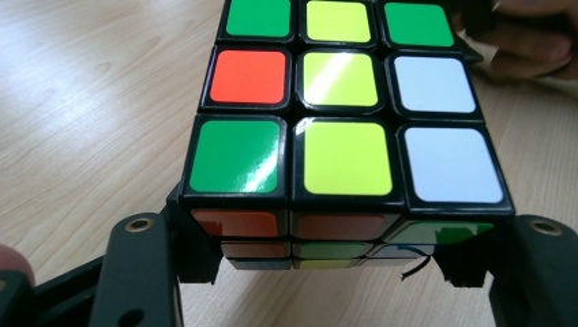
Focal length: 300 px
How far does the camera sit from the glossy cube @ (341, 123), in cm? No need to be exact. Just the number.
7
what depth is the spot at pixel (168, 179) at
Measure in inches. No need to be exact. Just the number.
7
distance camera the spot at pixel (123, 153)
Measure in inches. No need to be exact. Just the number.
7
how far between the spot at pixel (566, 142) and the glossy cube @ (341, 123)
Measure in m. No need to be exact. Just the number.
0.23
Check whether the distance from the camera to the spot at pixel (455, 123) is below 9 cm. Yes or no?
yes
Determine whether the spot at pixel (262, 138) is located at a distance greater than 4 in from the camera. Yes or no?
no
